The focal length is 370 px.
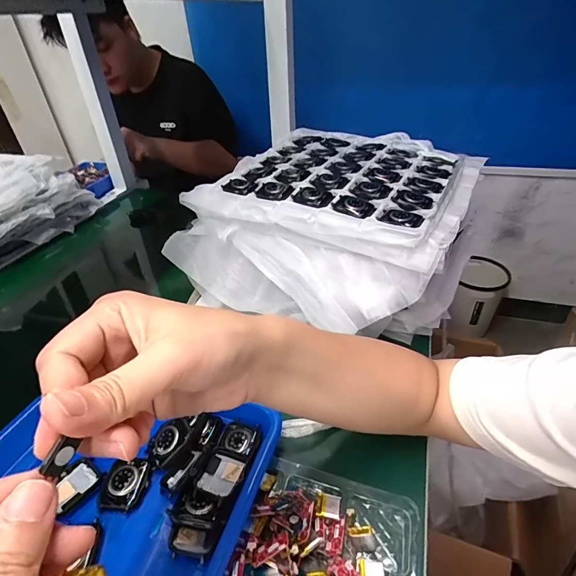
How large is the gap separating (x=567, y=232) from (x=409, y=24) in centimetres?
99.3

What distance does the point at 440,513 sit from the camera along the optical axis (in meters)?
0.787

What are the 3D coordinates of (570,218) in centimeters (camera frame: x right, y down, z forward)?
(82.3, -20.2, 107.0)

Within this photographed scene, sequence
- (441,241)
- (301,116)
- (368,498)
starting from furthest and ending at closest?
(301,116)
(441,241)
(368,498)

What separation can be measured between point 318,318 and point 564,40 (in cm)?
44.8

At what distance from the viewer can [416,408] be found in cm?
30.1

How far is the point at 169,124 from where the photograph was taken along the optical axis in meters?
1.029

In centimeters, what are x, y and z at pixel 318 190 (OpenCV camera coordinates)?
(3.7, -11.8, 44.6)

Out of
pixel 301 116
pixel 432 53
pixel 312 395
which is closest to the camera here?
pixel 312 395

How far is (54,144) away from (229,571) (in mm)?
1708

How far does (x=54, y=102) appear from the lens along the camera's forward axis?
4.740 feet

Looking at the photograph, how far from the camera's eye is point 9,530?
0.115 m

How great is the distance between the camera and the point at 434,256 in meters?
0.381

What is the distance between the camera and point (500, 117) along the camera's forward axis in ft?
2.102

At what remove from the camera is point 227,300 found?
48.1cm

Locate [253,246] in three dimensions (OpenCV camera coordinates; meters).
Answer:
(-0.044, -0.053, 0.464)

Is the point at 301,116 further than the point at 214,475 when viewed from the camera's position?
Yes

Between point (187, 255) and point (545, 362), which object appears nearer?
point (545, 362)

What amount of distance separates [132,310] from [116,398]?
0.164 feet

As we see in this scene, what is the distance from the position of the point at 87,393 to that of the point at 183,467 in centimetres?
21.8

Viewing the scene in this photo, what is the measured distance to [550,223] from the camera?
1.092 m

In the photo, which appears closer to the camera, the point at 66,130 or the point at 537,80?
the point at 537,80

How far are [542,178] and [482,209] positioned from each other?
162mm
